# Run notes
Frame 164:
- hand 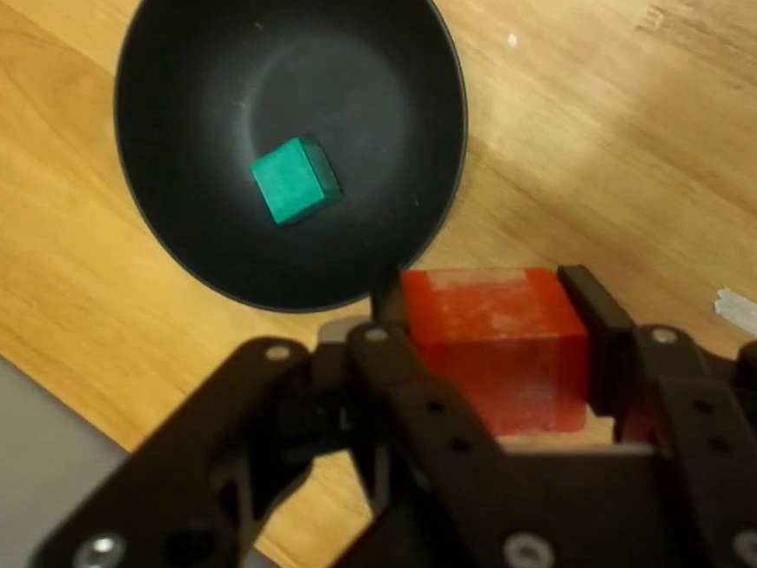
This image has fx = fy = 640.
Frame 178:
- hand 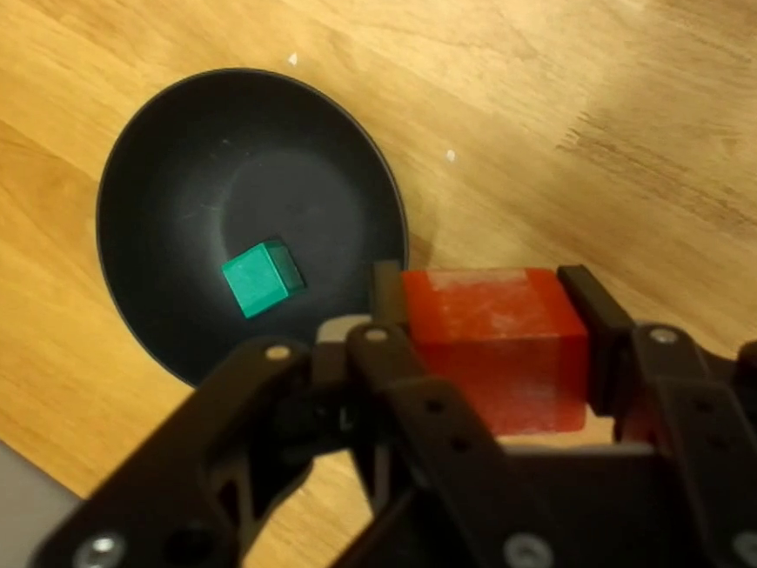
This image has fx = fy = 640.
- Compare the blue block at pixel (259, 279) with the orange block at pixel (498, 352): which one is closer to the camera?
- the orange block
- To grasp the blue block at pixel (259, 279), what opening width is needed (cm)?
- approx. 4.0 cm
